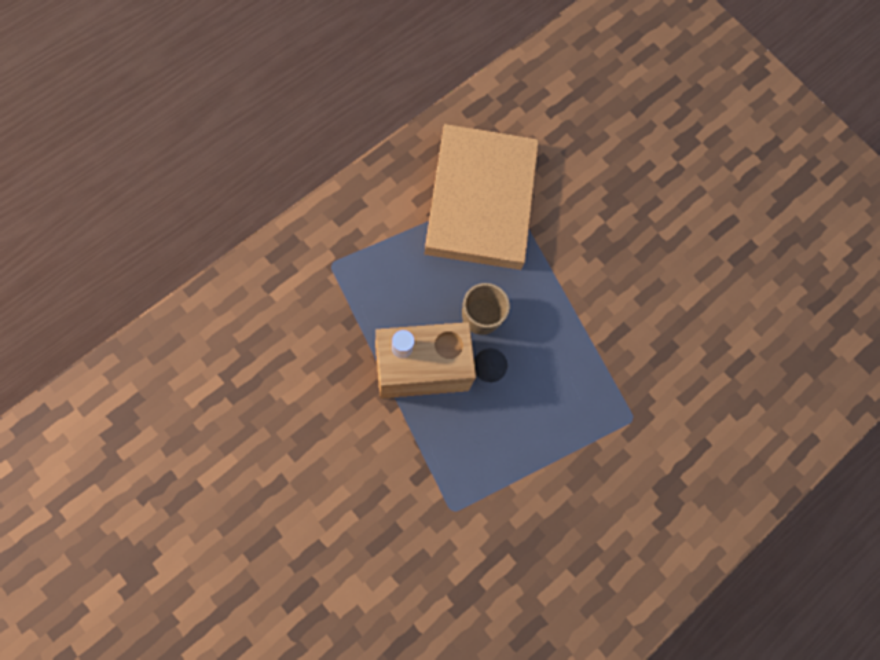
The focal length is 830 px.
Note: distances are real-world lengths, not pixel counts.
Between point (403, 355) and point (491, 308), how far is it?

roughly 17 centimetres

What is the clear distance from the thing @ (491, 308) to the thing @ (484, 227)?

roughly 4 centimetres

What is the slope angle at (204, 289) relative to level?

roughly 0°

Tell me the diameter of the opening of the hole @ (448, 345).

roughly 3 centimetres

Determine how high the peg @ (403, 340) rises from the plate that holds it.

roughly 3 centimetres

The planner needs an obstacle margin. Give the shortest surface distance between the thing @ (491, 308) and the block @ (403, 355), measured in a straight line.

roughly 1 centimetre

